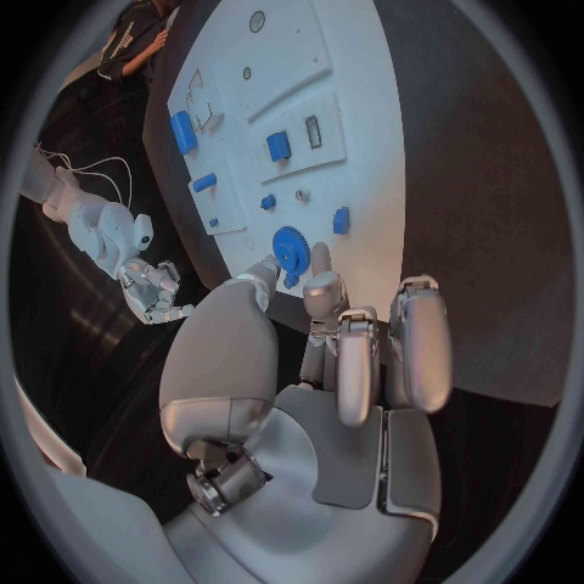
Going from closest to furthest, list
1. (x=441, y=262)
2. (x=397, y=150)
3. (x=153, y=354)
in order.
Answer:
(x=397, y=150) → (x=441, y=262) → (x=153, y=354)

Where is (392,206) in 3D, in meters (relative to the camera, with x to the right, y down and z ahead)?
(0.090, -0.065, 0.130)

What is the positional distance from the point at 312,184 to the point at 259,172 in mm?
72

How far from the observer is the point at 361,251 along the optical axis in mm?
175

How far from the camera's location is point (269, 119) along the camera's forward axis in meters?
0.15

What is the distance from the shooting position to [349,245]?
0.18 metres

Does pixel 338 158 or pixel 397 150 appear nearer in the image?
pixel 397 150

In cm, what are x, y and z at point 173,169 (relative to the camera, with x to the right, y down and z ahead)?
(-32.1, -26.1, 31.8)

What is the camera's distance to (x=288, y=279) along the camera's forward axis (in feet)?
0.81

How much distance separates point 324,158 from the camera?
136mm

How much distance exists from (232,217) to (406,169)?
251 millimetres

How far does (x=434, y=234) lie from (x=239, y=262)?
0.35m

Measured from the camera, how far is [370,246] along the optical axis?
6.50 inches

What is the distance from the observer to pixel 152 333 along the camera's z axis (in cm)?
87.8

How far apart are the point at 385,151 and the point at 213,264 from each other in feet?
1.54

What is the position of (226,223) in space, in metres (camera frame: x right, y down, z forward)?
(-0.124, -0.101, 0.274)

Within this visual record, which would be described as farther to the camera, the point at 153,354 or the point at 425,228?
the point at 153,354

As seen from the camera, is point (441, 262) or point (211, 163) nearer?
point (441, 262)

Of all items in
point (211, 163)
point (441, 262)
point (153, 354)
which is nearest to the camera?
point (441, 262)

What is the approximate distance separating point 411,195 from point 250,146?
18.5 cm

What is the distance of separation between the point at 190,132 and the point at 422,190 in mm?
336

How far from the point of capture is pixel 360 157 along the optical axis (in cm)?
12.3

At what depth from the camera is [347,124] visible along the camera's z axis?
0.11 meters
